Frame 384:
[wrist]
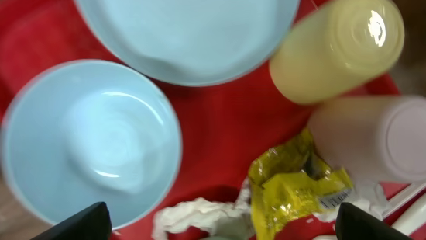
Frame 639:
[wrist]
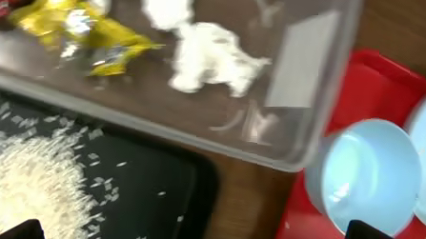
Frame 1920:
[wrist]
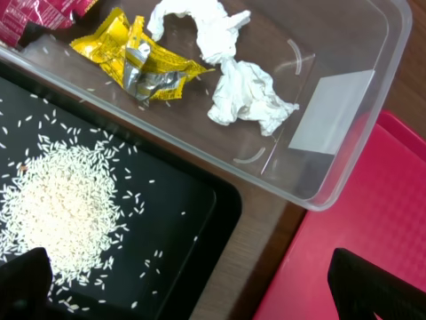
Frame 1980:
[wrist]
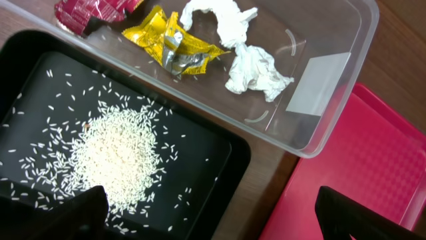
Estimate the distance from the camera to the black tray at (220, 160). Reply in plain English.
The black tray at (220, 160) appears at a camera distance of 29.5 centimeters.
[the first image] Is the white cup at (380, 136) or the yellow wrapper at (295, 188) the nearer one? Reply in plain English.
Of the white cup at (380, 136) and the yellow wrapper at (295, 188), nearest the camera position is the white cup.
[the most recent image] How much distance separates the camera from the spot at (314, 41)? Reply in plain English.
Seen from the camera, the spot at (314, 41) lies at a depth of 30.1 centimeters.
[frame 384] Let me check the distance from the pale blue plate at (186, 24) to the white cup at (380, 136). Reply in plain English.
Measured in 3D, the distance from the pale blue plate at (186, 24) to the white cup at (380, 136) is 17.4 centimeters.
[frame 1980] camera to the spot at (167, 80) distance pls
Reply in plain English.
Relative to the camera, the spot at (167, 80) sits at a depth of 26.7 centimeters.
